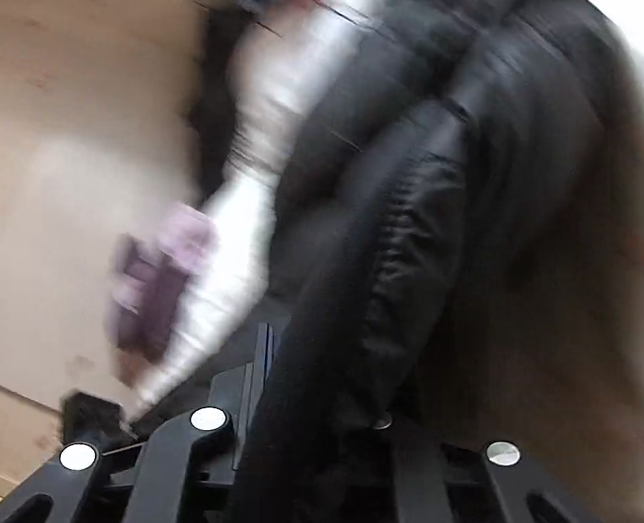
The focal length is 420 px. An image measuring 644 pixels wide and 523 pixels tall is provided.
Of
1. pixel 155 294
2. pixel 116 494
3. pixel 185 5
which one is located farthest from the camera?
pixel 185 5

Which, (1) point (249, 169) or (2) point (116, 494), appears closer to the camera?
(2) point (116, 494)

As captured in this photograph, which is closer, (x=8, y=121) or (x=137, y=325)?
(x=137, y=325)

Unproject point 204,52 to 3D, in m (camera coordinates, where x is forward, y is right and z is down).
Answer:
(1.185, -0.362, -0.655)

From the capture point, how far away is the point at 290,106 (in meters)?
0.975

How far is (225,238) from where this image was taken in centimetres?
83.5

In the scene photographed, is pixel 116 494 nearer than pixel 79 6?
Yes

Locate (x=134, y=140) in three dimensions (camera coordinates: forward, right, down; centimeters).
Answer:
(122.6, -59.8, -38.3)

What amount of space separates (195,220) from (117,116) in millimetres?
700

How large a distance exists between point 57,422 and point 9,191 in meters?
0.698

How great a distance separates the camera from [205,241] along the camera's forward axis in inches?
32.42

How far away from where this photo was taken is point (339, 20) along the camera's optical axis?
33.01 inches

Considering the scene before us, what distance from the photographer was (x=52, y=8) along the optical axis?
1210mm

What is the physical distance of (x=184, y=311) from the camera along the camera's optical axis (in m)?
0.754

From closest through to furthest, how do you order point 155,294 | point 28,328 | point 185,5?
point 155,294
point 28,328
point 185,5

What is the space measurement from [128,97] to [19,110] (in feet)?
1.308

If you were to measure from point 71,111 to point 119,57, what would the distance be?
0.965 feet

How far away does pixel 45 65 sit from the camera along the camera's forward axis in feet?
3.842

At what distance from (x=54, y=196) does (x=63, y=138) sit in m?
0.210

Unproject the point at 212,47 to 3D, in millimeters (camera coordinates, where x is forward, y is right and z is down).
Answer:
(1147, -327, -652)

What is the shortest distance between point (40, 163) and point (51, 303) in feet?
1.489

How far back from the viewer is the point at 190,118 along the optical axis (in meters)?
1.185

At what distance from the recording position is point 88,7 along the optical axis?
4.019ft
